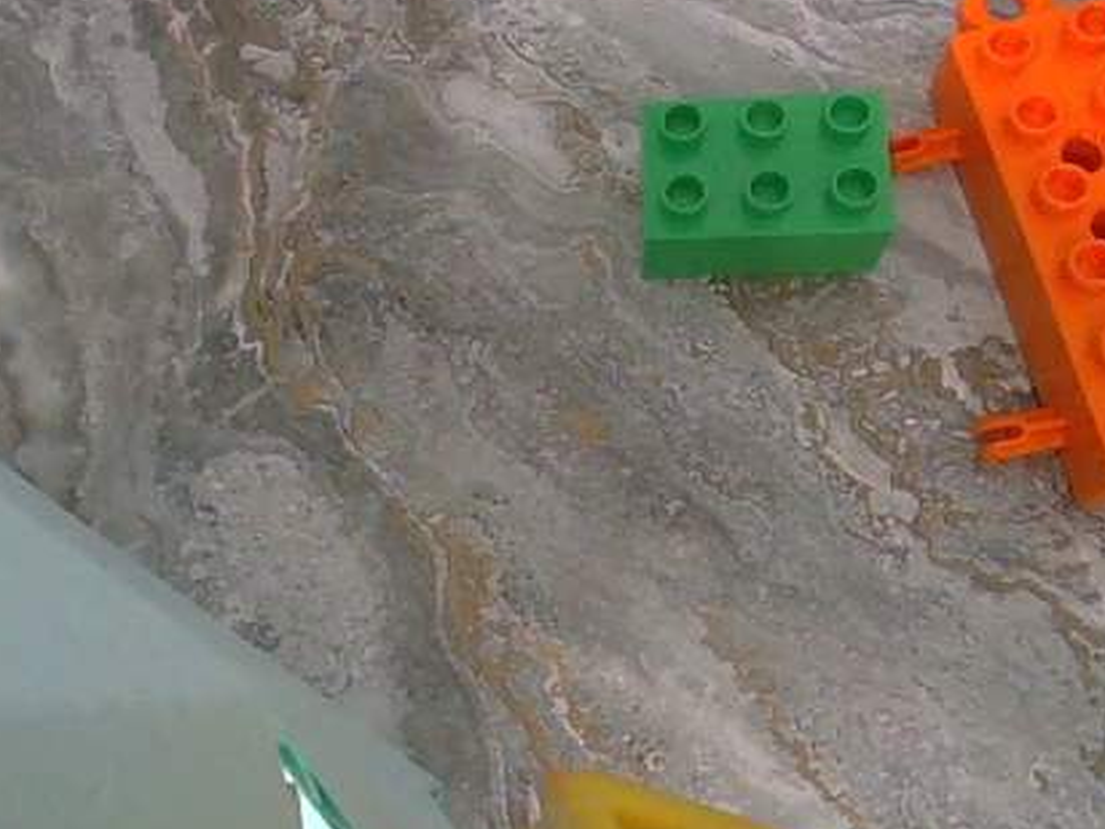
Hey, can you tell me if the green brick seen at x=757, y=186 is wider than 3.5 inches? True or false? False
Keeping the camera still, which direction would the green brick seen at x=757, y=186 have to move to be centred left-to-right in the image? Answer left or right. left
